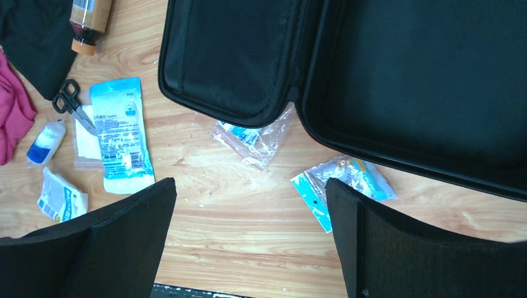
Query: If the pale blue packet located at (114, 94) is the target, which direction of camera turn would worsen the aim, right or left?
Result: Right.
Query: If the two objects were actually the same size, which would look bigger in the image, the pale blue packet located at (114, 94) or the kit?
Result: The kit.
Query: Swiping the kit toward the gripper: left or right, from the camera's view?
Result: Left.
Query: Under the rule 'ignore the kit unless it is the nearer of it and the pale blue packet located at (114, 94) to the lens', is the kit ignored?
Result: No.
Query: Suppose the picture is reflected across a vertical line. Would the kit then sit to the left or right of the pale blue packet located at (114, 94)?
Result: Left.
